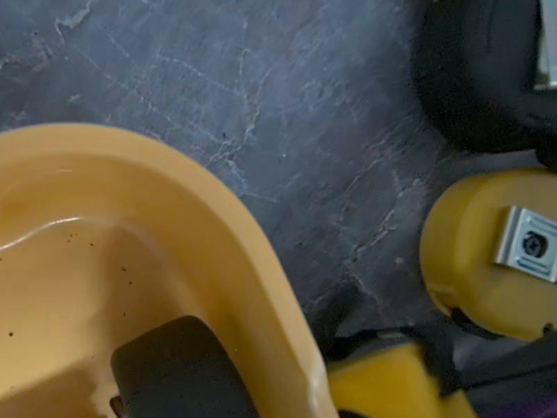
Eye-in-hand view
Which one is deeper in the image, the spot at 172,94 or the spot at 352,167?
the spot at 352,167
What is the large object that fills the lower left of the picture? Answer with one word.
Tray
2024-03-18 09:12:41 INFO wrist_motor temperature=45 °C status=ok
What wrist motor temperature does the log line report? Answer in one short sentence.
The log reports a wrist motor temperature of 45 °C.
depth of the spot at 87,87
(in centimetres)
15cm
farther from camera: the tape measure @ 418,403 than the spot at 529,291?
no
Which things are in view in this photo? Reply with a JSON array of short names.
["yellow-orange tray", "dark rounded object over the tray", "yellow tape measure", "black tape measure", "yellow and black object", "grey marbled surface"]
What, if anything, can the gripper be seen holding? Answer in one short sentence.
The gripper can't be seen holding anything.
